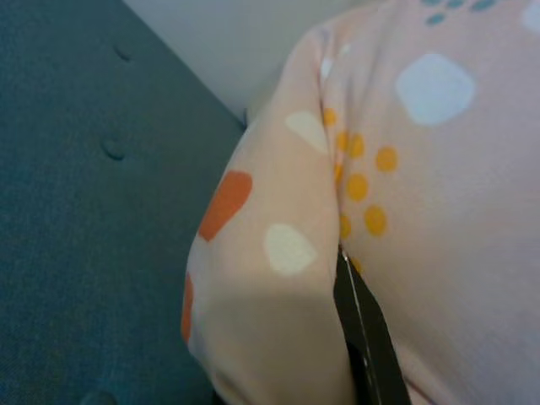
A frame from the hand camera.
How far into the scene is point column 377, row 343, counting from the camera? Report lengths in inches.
Roughly 2.7 in.
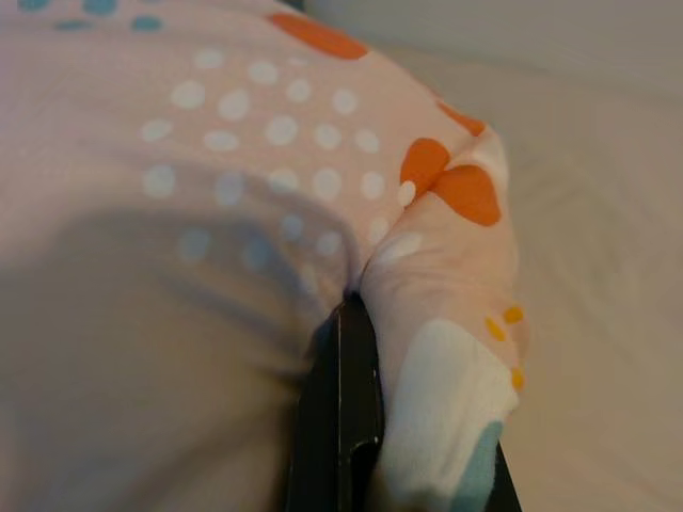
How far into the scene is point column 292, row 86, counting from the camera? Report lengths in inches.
Roughly 4.2 in.
